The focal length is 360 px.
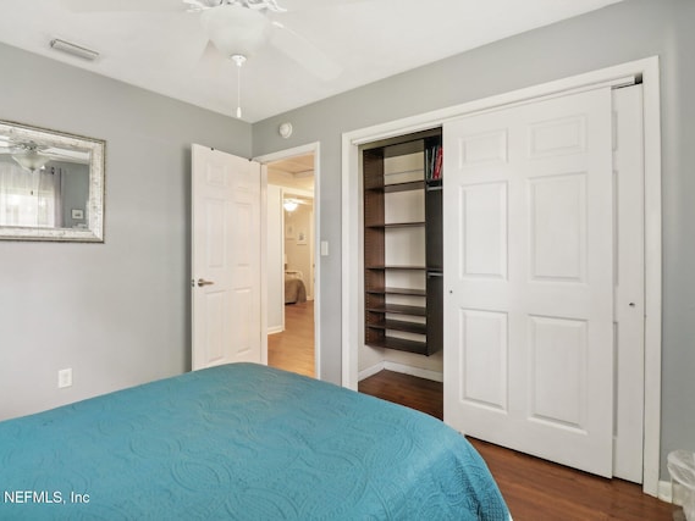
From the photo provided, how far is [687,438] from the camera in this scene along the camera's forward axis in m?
1.72

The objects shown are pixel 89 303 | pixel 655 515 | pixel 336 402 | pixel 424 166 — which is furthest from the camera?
pixel 424 166

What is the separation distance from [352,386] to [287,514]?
2.26 metres

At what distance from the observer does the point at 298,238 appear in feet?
30.0

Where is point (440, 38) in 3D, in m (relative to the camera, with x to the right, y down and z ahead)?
(0.56, -1.33, 2.17)

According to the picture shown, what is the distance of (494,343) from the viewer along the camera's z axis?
7.45 ft

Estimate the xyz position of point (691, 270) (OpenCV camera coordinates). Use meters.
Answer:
(1.61, 0.05, 1.70)

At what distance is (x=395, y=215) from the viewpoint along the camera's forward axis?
145 inches

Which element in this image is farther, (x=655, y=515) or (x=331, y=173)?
(x=331, y=173)

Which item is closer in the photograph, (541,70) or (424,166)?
(541,70)

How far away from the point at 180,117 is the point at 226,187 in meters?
0.67

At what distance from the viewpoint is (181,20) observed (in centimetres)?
196

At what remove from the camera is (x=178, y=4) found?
1.78 metres

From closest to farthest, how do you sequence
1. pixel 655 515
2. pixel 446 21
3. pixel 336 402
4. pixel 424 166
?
pixel 336 402
pixel 655 515
pixel 446 21
pixel 424 166

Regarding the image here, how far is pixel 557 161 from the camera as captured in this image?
202 cm

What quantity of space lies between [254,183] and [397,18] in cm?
199

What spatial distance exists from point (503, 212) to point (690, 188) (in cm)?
83

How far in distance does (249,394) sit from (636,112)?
2.25 m

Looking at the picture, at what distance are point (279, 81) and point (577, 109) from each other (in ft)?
6.47

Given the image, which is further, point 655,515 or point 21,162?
point 21,162

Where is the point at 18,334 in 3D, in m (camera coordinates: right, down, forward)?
(-2.05, 0.46, 2.25)

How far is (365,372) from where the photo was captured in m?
3.56

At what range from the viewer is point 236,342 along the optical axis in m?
3.29
